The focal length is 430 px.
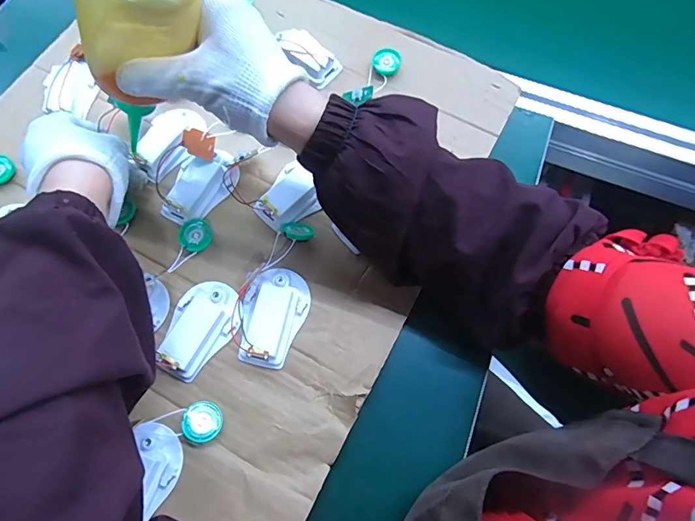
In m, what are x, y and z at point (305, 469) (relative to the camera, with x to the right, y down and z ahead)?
(-0.031, 0.153, 0.306)

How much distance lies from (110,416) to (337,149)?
0.651 feet

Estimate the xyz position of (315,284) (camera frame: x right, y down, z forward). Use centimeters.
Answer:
(-2.8, 2.0, 35.7)

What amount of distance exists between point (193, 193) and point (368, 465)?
26.6cm

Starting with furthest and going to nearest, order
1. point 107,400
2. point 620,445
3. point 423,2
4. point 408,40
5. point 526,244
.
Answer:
point 423,2 > point 408,40 > point 526,244 > point 620,445 > point 107,400

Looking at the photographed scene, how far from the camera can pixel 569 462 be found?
23.9 cm

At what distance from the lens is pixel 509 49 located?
1.432 metres

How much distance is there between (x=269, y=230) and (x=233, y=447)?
0.177 meters

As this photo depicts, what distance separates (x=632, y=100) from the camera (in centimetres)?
136.7

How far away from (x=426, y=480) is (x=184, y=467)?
0.178 meters

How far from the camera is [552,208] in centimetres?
29.0

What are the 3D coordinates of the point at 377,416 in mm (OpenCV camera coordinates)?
(22, 123, 334)

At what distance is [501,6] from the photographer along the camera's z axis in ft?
4.299

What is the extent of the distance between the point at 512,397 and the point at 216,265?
0.391 metres

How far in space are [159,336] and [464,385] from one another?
25.0 cm

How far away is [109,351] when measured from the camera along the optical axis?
0.215m

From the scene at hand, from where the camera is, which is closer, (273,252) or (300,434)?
(300,434)

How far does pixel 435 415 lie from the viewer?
0.338m

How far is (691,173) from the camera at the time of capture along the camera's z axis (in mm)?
439

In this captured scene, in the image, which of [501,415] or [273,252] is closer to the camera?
[273,252]

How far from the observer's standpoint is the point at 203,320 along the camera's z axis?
331mm

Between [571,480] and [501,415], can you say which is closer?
[571,480]

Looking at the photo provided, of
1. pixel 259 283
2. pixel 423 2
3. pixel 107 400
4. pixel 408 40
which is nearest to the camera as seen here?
pixel 107 400
